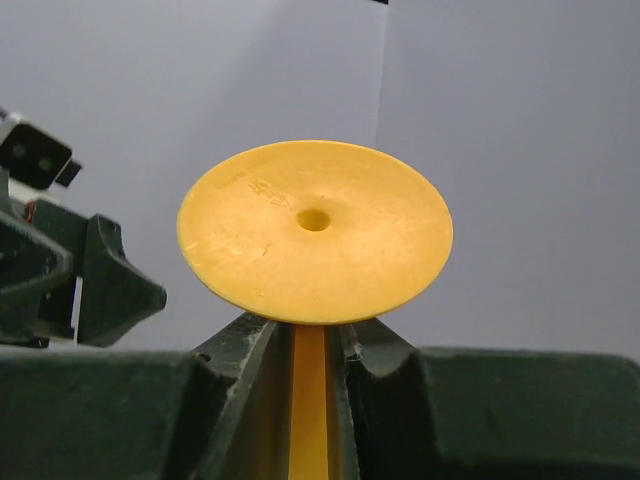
I need the depth offset of the spot at pixel (550, 247) relative to the spot at pixel (68, 382), please. Answer in cm. 57.1 cm.
Depth reading at the spot at pixel (154, 127) in cm? 62.3 cm.
I'm trying to figure out how much farther back the spot at pixel (241, 76) is than the spot at pixel (553, 113). Any idea in cm? 10.6 cm.
Estimate, in the real 3D scene, the distance from the spot at pixel (124, 73) to the spot at pixel (154, 127). Answer in cm. 8.6 cm.
Measure the spot at pixel (550, 247) to the spot at pixel (241, 76), straight line. Answer in cm. 58.1 cm.
How far off is the spot at pixel (484, 48) from whoever took this picture in cm? 65.5 cm.
